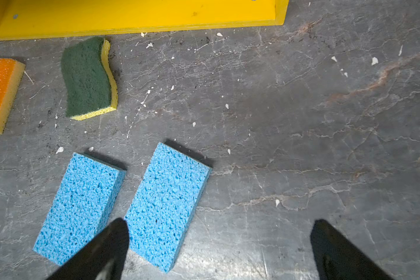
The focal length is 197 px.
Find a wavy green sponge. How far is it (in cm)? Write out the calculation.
Location: (88, 79)
Edges: (85, 41), (93, 116)
Size in pixels = √((93 − 85)² + (116 − 41)²) = 75 px
Physical size ≈ 11.2 cm
Depth = focal length × physical size / size in pixels = 197 × 11.2 / 75 = 29.4 cm
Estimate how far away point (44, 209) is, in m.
0.277
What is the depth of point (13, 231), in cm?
27.7
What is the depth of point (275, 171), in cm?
24.2
